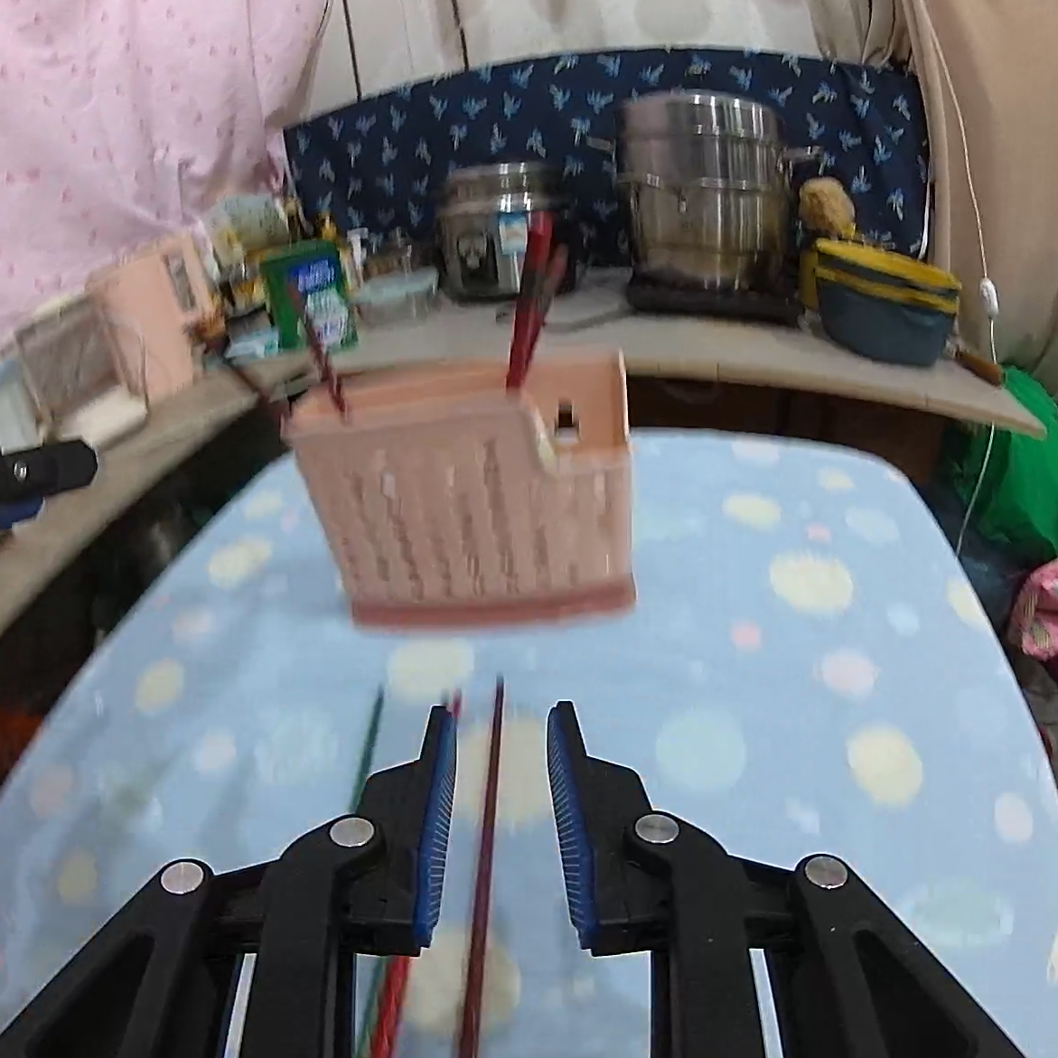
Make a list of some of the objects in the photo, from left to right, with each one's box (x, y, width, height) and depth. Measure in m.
1. green package: [258, 240, 99, 111]; 0.706 m
2. pink plastic basket: [286, 352, 349, 275]; 0.293 m
3. dark red chopstick: [506, 211, 48, 179]; 0.182 m
4. stainless steel steamer pot: [618, 90, 201, 200]; 0.599 m
5. yellow basket: [814, 264, 144, 51]; 0.517 m
6. yellow basket: [815, 239, 146, 56]; 0.566 m
7. blue bowl: [818, 278, 137, 89]; 0.571 m

